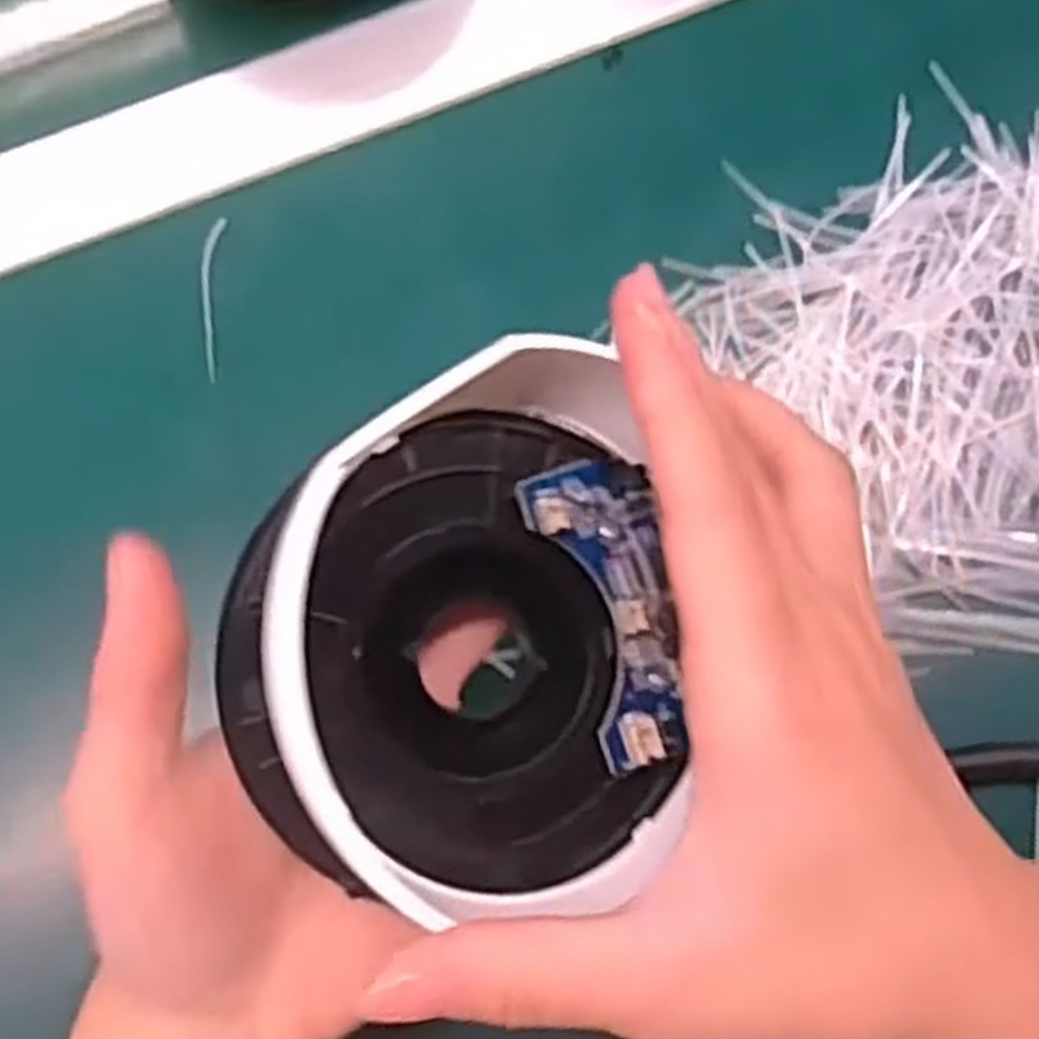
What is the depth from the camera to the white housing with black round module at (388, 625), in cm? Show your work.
Opposite edges: (503, 337), (503, 921)
Real size across the line of sight: about 12.9 cm
Size in the image = 921 - 337 = 584 px
Focal length: about 1190 px
Distance from the camera = focal length * real size / size in the image = 1190 * 12.9 / 584 = 26.3 cm
